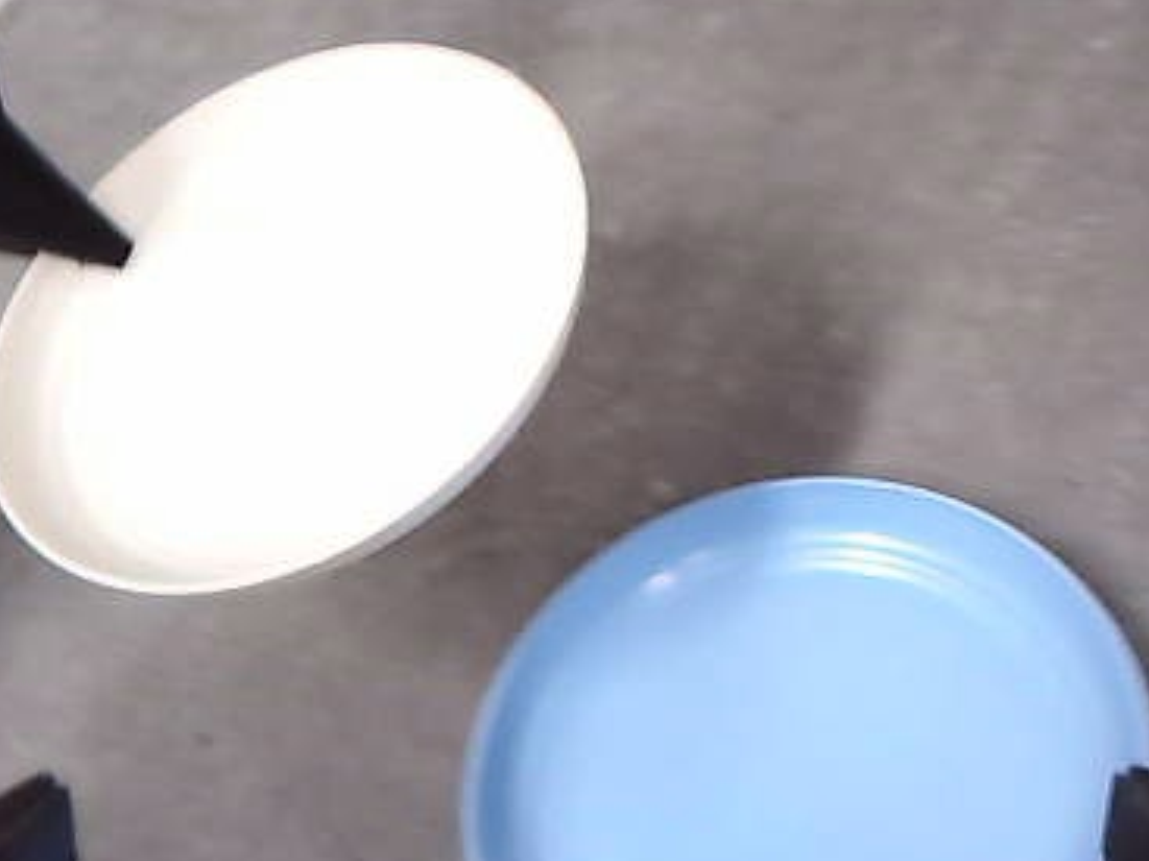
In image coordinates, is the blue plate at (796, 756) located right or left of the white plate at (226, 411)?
right
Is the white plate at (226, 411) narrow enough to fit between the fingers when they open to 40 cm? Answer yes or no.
Yes.
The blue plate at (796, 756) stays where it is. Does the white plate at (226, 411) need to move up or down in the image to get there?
down
